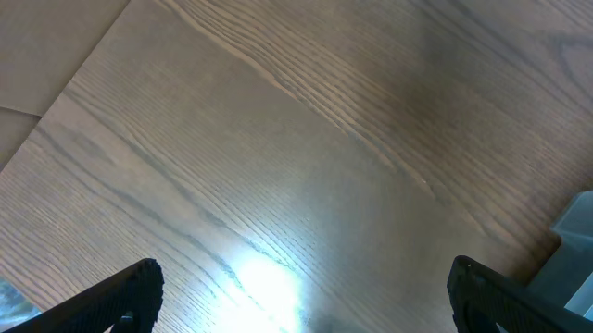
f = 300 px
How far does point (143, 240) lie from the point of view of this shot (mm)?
409 millimetres
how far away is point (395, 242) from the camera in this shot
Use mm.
381 millimetres
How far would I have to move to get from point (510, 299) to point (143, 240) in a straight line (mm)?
436 millimetres
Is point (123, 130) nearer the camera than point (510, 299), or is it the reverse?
point (510, 299)
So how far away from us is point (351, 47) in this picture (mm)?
406 millimetres
